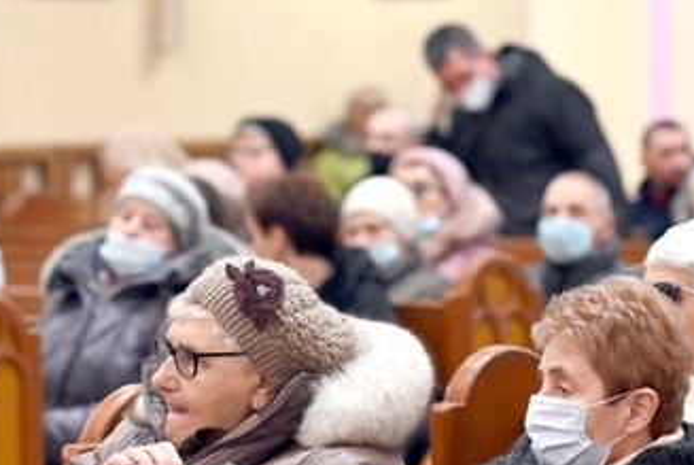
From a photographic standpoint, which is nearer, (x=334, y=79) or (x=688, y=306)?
(x=688, y=306)

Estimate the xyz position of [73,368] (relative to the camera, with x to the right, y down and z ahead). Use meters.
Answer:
(-0.73, 0.36, 11.39)

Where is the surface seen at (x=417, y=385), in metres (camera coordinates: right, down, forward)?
(0.12, 0.25, 7.06)

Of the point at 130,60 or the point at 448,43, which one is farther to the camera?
the point at 130,60

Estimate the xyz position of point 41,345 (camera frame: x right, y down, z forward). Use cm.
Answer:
(-81, 30, 1126)

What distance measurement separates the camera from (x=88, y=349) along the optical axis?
447 inches

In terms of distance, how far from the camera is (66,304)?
464 inches

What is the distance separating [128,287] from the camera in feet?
37.5

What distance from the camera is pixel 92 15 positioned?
23.5m

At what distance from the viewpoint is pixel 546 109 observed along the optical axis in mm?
17626

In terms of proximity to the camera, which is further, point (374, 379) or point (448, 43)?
point (448, 43)

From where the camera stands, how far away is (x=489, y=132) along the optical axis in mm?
17844

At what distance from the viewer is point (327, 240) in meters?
11.7

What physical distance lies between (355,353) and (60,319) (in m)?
4.55

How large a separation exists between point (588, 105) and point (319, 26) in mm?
7945

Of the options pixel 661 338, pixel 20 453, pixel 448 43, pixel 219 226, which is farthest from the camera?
pixel 448 43

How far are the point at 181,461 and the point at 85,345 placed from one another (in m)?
4.59

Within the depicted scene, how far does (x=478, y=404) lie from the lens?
8.00 m

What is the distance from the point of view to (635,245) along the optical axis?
621 inches

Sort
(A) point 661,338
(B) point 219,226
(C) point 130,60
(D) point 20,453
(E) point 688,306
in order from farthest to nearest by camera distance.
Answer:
(C) point 130,60 > (B) point 219,226 > (D) point 20,453 > (E) point 688,306 > (A) point 661,338

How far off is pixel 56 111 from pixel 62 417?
12.1 m

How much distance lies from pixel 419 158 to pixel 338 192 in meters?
8.41

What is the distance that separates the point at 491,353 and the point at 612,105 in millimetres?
13333
